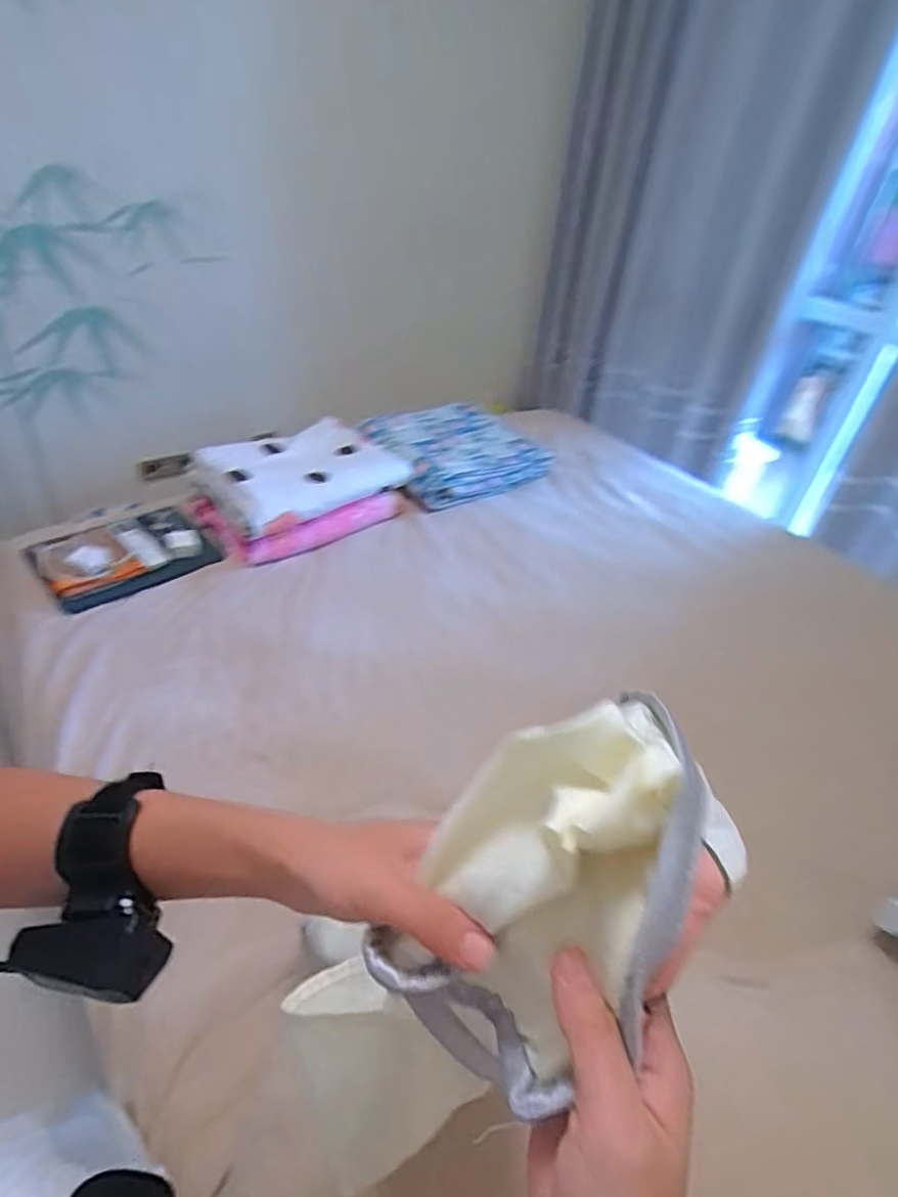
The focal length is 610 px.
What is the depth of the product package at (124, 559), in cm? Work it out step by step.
Edge pixels: (39, 581), (202, 526)
True span ≈ 36.7 cm
Span in the image = √((202 - 39)² + (581 - 526)²) = 172 px
Depth = focal length × true span / span in the image = 610 × 36.7 / 172 = 130.2 cm
